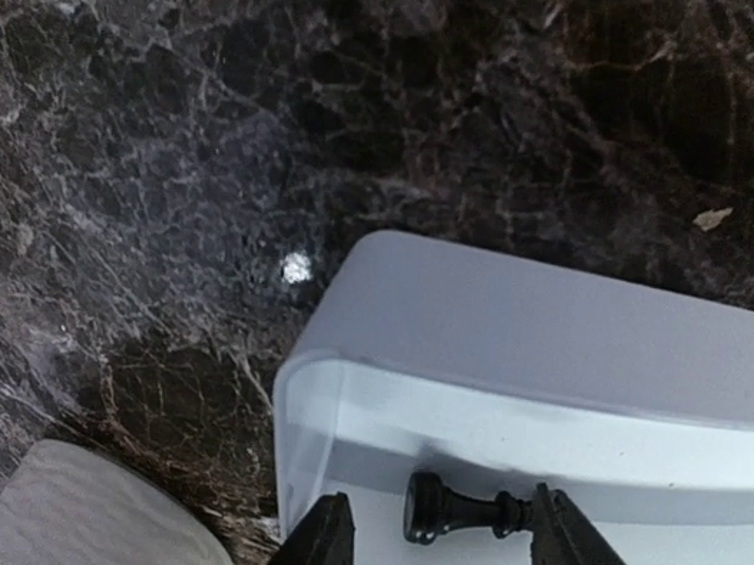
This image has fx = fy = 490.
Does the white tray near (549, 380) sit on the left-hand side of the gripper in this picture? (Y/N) N
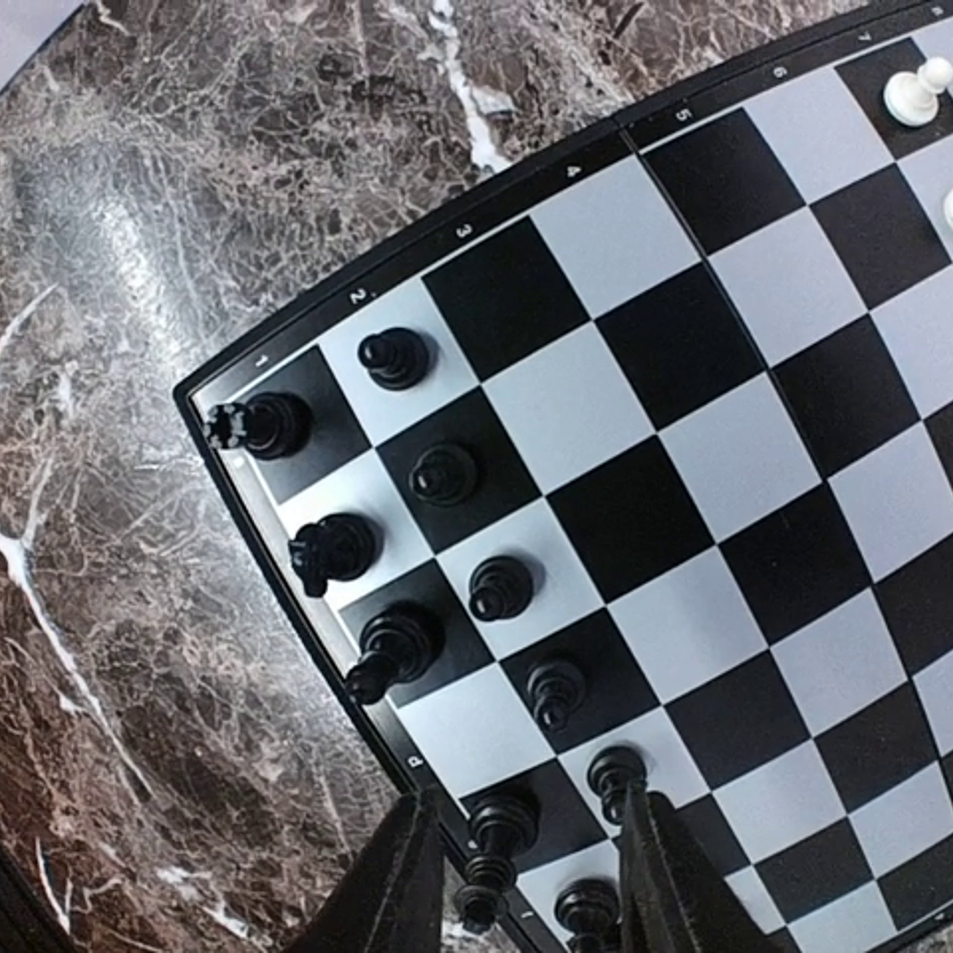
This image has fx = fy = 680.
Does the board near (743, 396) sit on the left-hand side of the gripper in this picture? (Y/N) N
